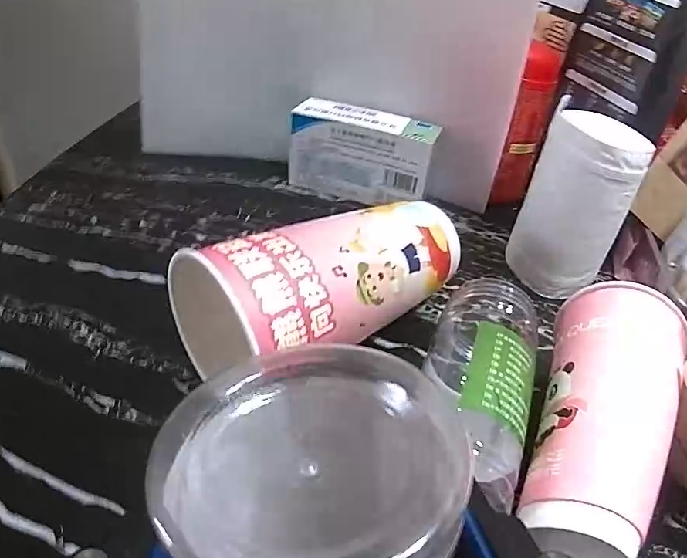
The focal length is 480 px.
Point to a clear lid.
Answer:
[316,504]

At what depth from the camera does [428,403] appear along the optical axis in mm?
84

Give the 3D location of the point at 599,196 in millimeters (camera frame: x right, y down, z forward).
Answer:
(171, -60, 283)

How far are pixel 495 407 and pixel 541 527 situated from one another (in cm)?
5.6

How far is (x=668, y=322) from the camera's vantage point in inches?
8.25

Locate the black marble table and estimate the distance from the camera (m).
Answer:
(15,427), 0.216 m

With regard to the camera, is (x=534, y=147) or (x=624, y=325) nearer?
(x=624, y=325)

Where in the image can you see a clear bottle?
(494, 365)

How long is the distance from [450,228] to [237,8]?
0.266 m

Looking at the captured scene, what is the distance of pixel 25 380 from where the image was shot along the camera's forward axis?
0.241 m

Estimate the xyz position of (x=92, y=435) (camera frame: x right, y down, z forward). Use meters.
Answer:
(-0.137, 0.082, 0.221)

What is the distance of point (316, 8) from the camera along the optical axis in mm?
346

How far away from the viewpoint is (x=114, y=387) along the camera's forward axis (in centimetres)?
24.6

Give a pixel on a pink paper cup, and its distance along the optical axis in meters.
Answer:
(316, 280), 0.220 meters

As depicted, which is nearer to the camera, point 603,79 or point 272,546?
point 272,546

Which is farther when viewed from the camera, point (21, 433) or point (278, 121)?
point (278, 121)

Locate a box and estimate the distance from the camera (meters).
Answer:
(363,149), 0.378 meters

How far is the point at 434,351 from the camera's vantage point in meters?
0.239

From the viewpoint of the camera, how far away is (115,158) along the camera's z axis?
457 millimetres

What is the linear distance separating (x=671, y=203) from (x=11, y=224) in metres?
0.581

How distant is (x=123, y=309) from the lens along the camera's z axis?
29.3 centimetres

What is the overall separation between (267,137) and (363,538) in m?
0.422
